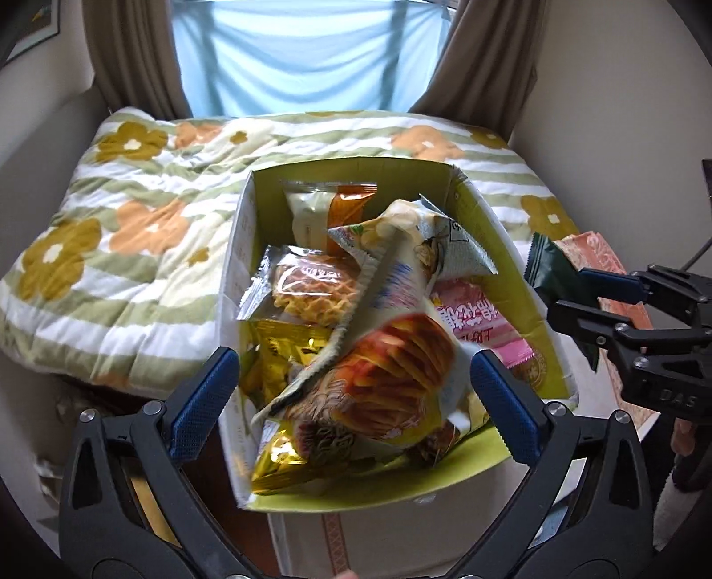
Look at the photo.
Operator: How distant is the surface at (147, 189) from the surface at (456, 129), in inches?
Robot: Approx. 48.6 inches.
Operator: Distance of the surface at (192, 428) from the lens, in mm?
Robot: Approx. 67 millimeters.
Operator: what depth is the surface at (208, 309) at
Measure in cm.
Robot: Approx. 47.1 centimeters.
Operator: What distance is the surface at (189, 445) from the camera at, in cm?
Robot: Approx. 6.2 centimeters.
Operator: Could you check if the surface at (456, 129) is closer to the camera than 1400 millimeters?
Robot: Yes.
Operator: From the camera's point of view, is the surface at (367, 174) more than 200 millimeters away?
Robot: Yes.
